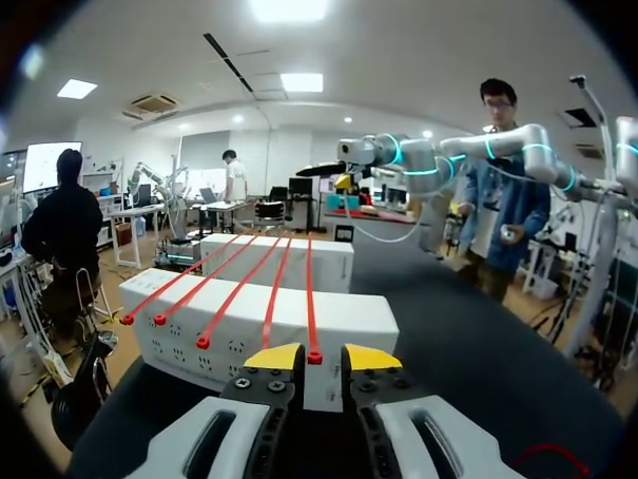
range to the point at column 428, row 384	0.7 ft
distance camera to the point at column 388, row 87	8.6 ft
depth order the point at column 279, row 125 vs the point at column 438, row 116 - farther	the point at column 279, row 125
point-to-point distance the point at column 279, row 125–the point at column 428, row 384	17.9 ft
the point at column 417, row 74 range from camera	6.8 ft
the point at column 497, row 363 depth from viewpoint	0.7 ft
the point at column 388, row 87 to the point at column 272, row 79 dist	5.6 ft
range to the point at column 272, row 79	8.6 ft
